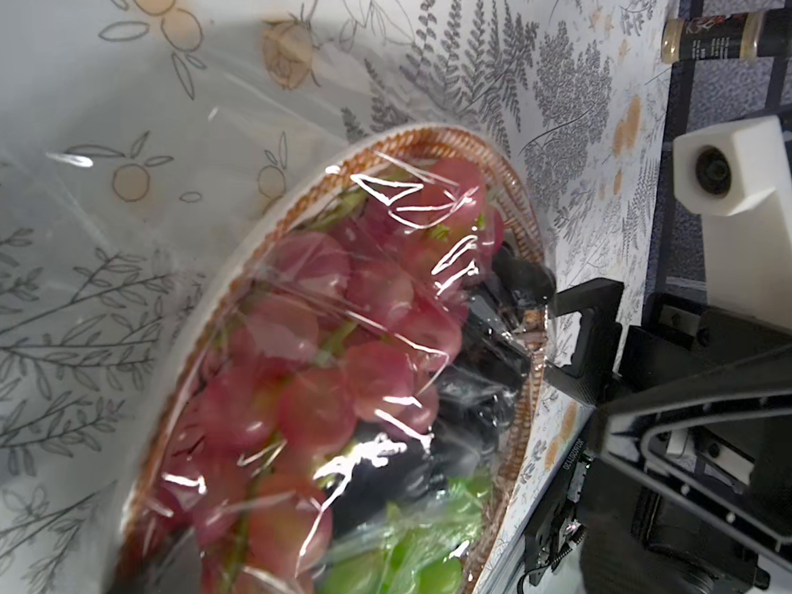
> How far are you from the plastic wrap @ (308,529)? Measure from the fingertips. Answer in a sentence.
The gap between the jaw tips and the plastic wrap @ (308,529) is about 19mm.
